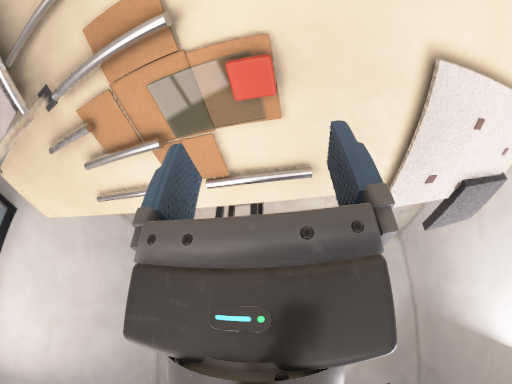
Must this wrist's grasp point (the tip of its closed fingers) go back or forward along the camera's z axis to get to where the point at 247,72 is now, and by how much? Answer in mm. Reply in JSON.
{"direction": "forward", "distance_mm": 46}

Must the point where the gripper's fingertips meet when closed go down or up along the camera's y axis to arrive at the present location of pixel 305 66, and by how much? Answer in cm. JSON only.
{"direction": "up", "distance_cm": 11.3}

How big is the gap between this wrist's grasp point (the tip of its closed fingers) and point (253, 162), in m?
0.183

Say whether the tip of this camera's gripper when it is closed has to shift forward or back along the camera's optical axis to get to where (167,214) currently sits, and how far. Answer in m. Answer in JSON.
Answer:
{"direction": "back", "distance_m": 0.030}

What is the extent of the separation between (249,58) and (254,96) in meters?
0.044

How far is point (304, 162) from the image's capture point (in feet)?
1.011

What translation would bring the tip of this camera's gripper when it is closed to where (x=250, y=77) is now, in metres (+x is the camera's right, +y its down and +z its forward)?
(-0.007, -0.091, 0.051)

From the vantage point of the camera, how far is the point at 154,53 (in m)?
0.159

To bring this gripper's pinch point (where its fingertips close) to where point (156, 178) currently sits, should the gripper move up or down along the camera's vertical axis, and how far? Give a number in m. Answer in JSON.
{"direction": "down", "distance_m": 0.019}

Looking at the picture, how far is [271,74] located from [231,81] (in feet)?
0.139

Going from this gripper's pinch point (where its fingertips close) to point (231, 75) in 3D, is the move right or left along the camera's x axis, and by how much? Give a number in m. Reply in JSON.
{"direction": "left", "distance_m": 0.026}

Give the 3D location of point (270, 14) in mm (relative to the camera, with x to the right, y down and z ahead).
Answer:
(14, -174, 137)

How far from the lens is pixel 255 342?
44 mm

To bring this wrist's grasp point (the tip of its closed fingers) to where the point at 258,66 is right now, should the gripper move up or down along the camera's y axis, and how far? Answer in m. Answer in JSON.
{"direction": "up", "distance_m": 0.098}

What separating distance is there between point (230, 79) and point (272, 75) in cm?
4.4

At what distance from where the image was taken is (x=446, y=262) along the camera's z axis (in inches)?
50.51

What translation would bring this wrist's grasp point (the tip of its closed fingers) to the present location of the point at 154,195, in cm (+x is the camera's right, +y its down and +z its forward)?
(-5.5, 2.9, -3.3)

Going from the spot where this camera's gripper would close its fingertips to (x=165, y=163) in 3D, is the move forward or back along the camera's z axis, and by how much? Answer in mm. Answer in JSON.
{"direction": "back", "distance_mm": 19}

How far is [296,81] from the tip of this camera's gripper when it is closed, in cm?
13.2

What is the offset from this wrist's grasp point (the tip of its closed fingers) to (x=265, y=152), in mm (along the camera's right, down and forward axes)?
(13, -33, 164)
